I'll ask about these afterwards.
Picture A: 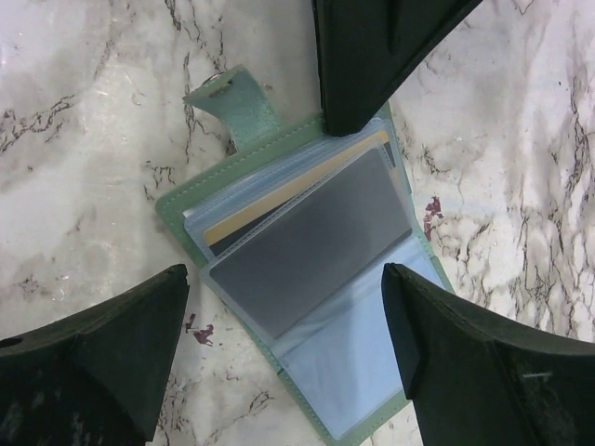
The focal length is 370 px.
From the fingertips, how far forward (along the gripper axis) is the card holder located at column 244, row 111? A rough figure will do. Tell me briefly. It's 5 centimetres.
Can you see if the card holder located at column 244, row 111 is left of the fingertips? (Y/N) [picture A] Y
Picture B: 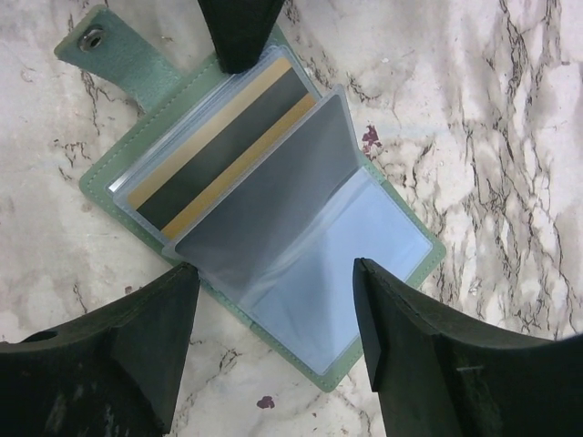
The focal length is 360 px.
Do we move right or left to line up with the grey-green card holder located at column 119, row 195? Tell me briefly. left
